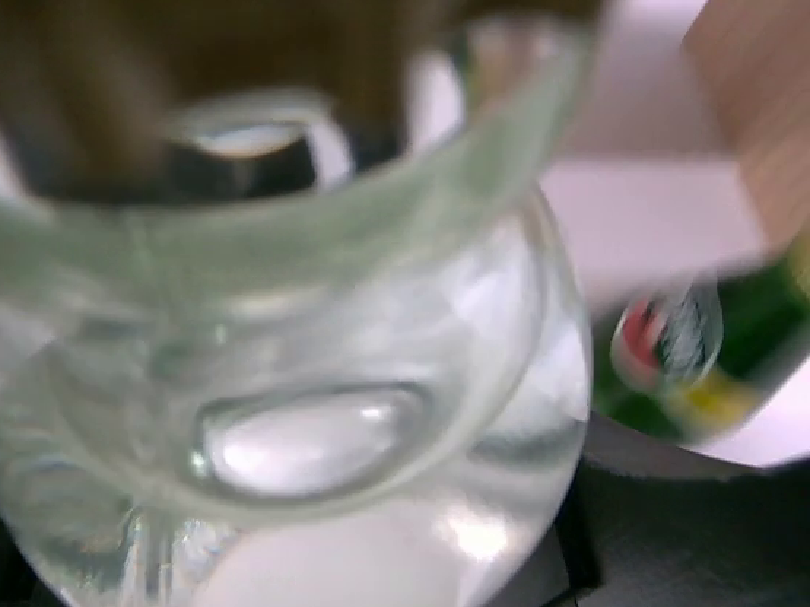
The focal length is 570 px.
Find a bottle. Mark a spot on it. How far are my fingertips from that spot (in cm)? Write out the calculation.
Where the fingertips would meet: pixel (318, 337), depth: about 14.9 cm
Bottle: pixel (695, 356), depth: about 18.7 cm
Forward = object depth - fingertip depth = 18.7 - 14.9 = 3.8 cm
Right of the fingertips: about 12.3 cm
Down from the fingertips: about 1.1 cm
Total distance = sqrt(forward^2 + right^2 + down^2) = sqrt(3.8^2 + 12.3^2 + 1.1^2) = 12.9 cm
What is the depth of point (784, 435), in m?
0.301
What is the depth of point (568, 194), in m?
0.368
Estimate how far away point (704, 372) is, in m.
0.186
